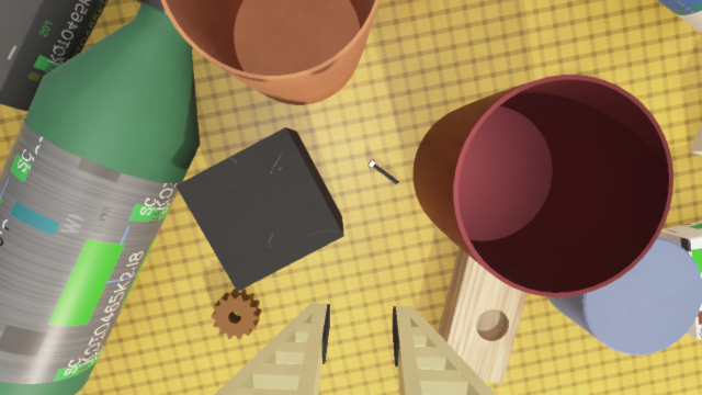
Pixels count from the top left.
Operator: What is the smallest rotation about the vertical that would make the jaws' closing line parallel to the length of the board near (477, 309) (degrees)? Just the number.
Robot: 79
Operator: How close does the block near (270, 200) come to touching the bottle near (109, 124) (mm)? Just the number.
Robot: 5
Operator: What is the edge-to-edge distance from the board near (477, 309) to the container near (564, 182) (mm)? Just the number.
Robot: 5
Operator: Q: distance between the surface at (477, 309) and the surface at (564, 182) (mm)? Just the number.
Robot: 81
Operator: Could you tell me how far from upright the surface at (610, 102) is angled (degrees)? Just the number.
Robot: 0
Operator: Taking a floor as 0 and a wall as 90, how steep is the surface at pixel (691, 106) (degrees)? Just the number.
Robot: 0
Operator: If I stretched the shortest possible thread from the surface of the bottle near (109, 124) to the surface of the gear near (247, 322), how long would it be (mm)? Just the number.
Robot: 42
